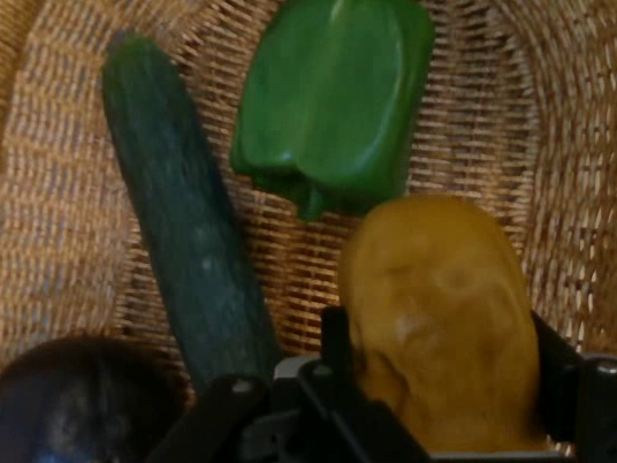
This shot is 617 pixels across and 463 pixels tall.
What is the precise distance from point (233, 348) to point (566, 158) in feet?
0.48

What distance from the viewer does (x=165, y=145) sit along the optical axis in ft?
0.94

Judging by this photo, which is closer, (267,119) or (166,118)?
(267,119)

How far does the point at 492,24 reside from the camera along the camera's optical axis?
286mm

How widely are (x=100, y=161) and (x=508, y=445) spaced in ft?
0.77

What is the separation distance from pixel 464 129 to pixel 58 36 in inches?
7.05

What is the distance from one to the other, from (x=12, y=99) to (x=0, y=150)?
0.073 feet

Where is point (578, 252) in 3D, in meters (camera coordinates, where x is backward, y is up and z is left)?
(-0.262, -0.008, -0.100)

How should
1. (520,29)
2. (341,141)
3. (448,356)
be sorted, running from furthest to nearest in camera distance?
(520,29) → (341,141) → (448,356)

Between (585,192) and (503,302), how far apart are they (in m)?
0.13

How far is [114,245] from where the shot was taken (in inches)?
12.54

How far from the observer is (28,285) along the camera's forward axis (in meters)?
0.30

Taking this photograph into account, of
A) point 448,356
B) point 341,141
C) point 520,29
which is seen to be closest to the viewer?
point 448,356

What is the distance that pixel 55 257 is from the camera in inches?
12.12

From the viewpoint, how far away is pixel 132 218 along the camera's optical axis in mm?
319

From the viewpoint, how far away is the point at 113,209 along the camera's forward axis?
1.048ft

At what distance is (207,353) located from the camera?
26.7cm

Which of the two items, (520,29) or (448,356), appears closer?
(448,356)

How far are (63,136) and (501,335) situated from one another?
229mm

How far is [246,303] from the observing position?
0.27 m

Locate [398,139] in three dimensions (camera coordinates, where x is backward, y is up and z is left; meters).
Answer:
(-0.245, 0.032, -0.032)

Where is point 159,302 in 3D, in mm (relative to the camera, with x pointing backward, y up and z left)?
(-314, -32, 67)

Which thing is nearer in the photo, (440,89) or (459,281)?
(459,281)
